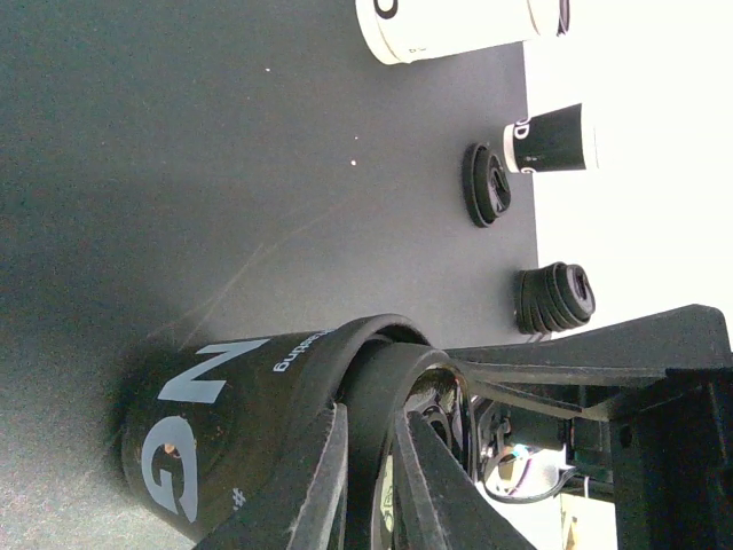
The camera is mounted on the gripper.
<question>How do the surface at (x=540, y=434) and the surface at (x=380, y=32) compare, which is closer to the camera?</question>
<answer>That's the surface at (x=380, y=32).</answer>
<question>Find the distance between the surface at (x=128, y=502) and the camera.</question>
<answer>Around 0.158 m.</answer>
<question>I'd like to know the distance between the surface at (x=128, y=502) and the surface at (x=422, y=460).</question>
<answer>Approximately 0.139 m.</answer>
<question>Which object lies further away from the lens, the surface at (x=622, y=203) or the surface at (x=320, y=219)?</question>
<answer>The surface at (x=622, y=203).</answer>
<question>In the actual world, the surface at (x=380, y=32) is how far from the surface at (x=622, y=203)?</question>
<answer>About 0.556 m apart.</answer>
